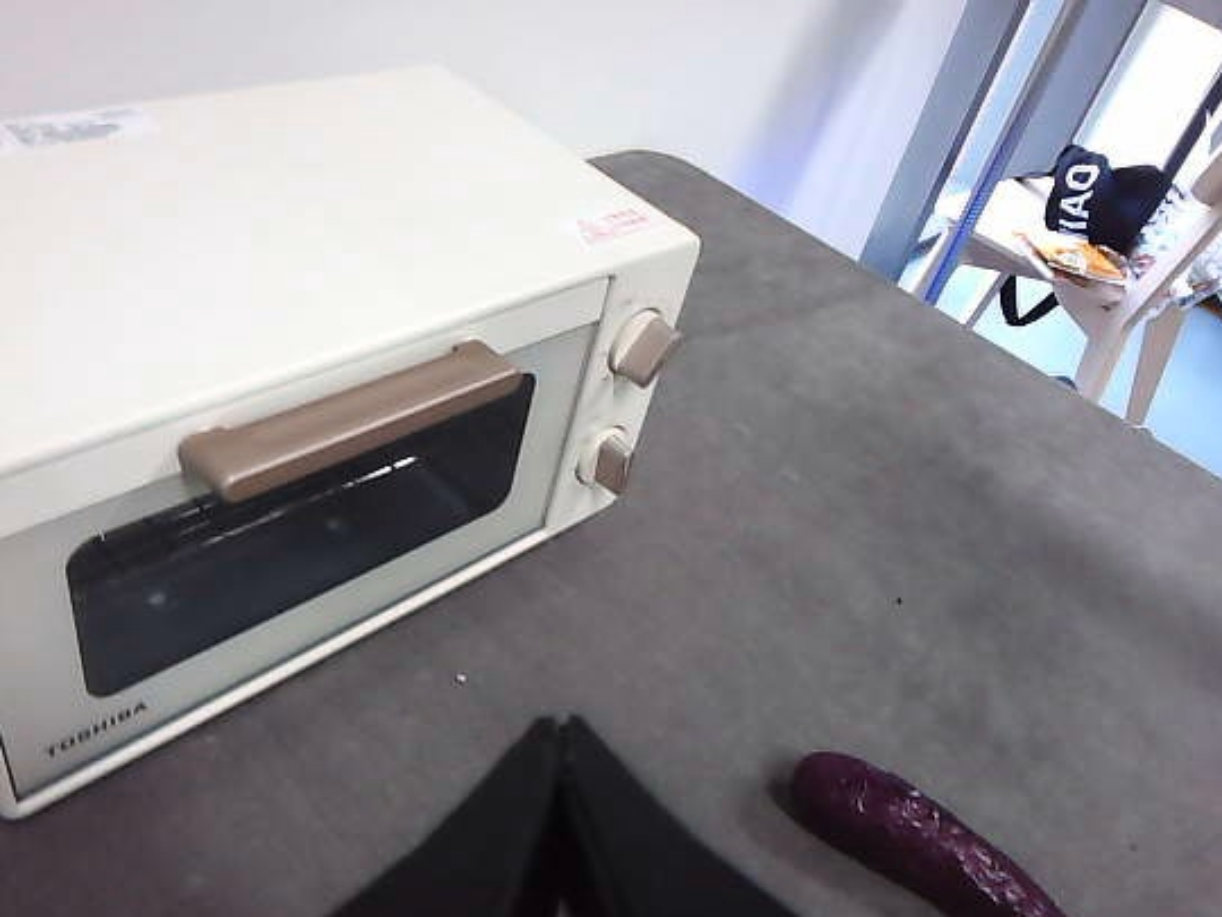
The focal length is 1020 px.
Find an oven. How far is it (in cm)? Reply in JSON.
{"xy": [250, 386], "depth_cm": 35.5}
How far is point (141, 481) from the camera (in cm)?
34.7
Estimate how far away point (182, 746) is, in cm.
48.1
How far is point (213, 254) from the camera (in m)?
0.404
